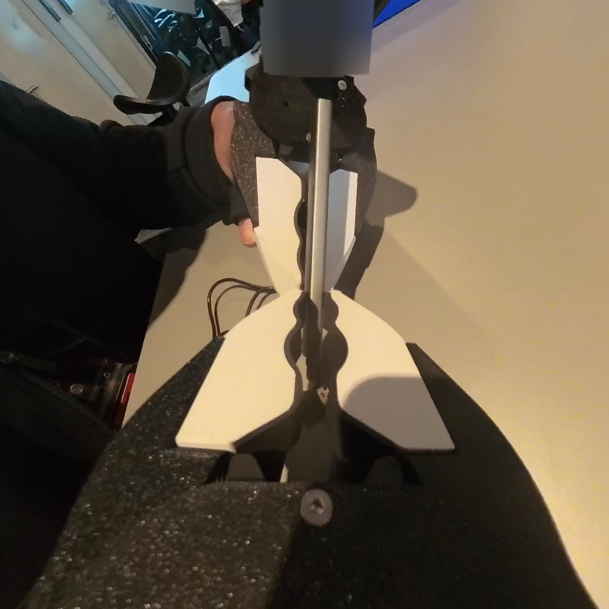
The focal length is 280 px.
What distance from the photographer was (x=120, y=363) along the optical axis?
294mm

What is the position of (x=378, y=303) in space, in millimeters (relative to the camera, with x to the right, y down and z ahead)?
(54, 0, 199)

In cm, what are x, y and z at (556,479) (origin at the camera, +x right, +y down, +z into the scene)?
(11.2, 7.8, 11.7)

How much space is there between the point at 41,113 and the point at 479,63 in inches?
17.32

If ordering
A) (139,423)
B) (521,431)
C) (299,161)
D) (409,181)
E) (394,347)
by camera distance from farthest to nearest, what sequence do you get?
(409,181) > (299,161) > (521,431) > (394,347) > (139,423)

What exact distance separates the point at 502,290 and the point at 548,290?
2.2 centimetres

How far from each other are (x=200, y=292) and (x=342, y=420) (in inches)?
10.22

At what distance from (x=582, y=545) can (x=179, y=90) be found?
560mm

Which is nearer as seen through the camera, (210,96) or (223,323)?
(223,323)

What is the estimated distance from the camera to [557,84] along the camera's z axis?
0.23 meters

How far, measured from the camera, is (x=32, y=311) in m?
0.24

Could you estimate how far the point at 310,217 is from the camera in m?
0.13

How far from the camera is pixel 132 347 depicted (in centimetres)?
30.6

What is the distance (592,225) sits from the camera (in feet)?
0.53

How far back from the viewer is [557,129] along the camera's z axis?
8.04 inches

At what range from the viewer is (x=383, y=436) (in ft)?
0.20

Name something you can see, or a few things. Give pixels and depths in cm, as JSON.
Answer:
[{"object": "slim grey hub", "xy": [318, 202], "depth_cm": 12.9}, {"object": "pale table", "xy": [504, 231], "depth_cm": 18.4}]

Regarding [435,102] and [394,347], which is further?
[435,102]
